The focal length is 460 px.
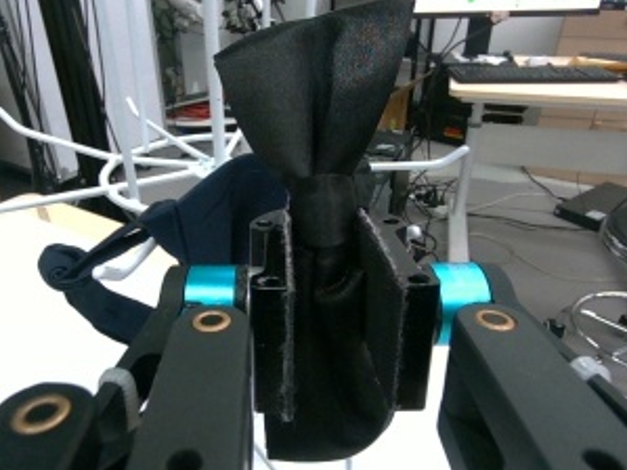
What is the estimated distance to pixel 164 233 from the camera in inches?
5.13

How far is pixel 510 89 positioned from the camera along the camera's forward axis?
127.0cm

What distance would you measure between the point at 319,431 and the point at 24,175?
8.356 feet

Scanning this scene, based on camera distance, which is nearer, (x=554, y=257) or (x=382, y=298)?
(x=382, y=298)

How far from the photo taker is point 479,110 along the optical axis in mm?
1600

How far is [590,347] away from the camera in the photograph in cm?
127.3

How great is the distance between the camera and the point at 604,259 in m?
1.72

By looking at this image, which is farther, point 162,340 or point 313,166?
point 313,166

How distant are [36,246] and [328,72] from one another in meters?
0.54

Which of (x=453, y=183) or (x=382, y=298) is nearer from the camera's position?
(x=382, y=298)

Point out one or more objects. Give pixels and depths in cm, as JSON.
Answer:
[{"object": "bunched black cloth", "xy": [323, 108], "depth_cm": 9.4}]

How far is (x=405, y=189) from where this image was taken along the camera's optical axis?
1877 mm

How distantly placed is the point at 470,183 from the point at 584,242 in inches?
24.32

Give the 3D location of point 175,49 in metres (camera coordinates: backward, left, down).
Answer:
(-2.836, 0.886, -1.187)

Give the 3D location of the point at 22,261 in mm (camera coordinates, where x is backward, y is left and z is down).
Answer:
(-491, 332, 30)

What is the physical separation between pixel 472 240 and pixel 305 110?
1842 mm

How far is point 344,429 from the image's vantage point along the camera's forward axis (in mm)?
97

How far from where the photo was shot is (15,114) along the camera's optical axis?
1912 millimetres
